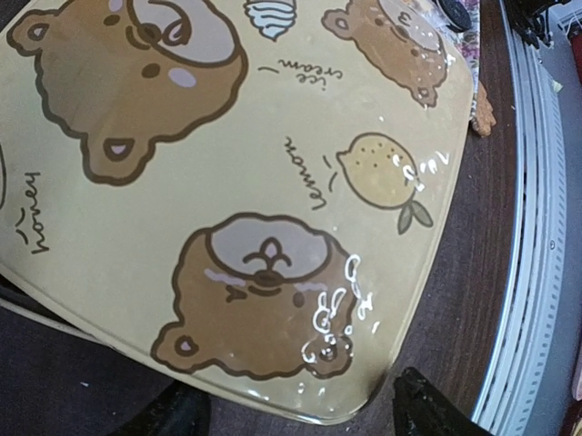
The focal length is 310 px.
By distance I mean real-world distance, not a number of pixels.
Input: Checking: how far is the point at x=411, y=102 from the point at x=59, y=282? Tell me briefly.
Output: Around 13.9 cm.
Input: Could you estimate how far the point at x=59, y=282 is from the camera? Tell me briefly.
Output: It's about 6.6 cm away.
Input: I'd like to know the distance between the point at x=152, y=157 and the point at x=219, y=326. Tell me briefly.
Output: That's roughly 5.2 cm.
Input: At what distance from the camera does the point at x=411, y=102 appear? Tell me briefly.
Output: The point at x=411, y=102 sits about 11.3 cm away.
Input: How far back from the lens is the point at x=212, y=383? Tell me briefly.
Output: Maybe 7.7 cm.
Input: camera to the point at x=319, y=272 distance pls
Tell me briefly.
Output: That's 9.2 cm.
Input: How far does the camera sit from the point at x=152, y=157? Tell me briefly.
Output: The point at x=152, y=157 sits about 7.9 cm away.
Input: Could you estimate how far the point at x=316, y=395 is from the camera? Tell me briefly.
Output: The depth is 8.6 cm.
